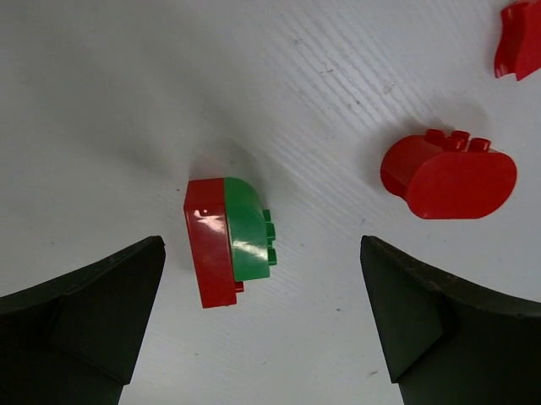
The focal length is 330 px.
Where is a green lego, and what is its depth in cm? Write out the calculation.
Position in the image: (252, 234)
Edge pixels: (245, 182), (257, 278)
Apparent size = √((257 − 245)² + (278 − 182)²) = 97 px
True size ≈ 5.2 cm
Distance from the camera = focal length × true size / apparent size = 330 × 5.2 / 97 = 17.7 cm
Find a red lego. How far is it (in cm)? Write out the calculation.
Position in the image: (450, 177)
Edge pixels: (448, 137), (448, 218)
Apparent size = 218 − 137 = 81 px
True size ≈ 4.4 cm
Distance from the camera = focal length × true size / apparent size = 330 × 4.4 / 81 = 17.9 cm
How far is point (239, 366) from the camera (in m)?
0.251
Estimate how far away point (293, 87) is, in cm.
16.5
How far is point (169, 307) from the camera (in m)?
0.215
